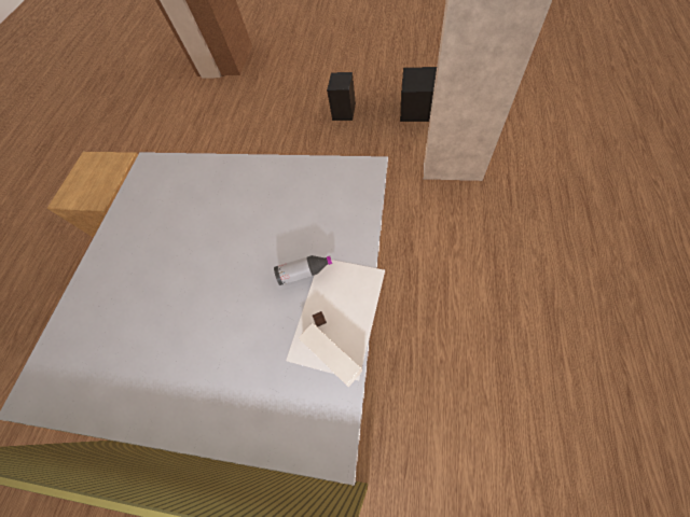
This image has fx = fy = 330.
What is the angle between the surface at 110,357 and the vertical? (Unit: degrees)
90 deg.

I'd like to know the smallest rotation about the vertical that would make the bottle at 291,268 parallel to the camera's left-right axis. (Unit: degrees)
16 deg.

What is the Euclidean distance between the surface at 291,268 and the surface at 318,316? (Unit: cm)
18 centimeters.

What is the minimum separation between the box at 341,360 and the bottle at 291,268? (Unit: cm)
17 centimeters.

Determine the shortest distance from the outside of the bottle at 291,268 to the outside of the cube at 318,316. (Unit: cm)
13 centimeters.

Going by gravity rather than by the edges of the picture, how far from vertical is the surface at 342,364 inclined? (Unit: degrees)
90 deg.

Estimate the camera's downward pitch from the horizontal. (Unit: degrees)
62 deg.

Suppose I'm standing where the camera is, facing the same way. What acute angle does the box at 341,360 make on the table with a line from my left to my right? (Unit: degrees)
42 deg.

